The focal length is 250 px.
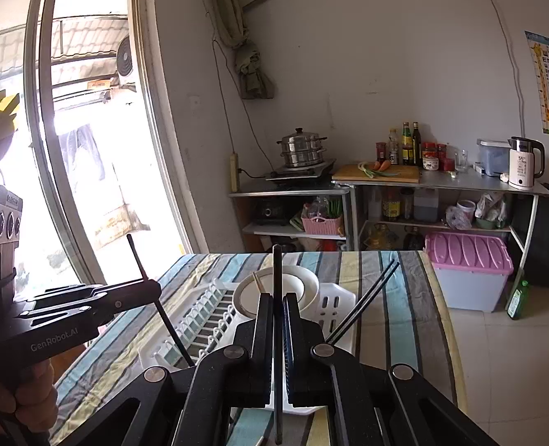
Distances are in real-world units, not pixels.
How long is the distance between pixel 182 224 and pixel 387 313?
1.202m

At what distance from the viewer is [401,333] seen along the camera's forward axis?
36.0 centimetres

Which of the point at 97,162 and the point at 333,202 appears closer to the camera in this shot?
the point at 333,202

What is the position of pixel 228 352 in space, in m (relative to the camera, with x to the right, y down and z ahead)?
(-0.015, 0.042, 0.074)

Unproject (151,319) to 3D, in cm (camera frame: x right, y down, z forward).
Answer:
(-28.8, 22.3, 51.4)

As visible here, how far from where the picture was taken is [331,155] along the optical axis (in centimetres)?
160.5

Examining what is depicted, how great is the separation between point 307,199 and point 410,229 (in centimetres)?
68.9

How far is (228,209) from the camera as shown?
5.040 feet

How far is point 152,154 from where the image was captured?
49.46 inches

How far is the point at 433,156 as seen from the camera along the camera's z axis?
1.192 m

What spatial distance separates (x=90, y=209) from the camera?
2.560 meters

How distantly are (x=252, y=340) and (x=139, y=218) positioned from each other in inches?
144.53

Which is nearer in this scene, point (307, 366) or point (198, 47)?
point (307, 366)

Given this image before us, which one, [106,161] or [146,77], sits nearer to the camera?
[146,77]

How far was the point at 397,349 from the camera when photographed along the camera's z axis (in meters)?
0.334

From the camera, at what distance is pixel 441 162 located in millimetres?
1182

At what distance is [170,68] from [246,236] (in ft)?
3.759

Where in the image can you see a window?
(70, 126)
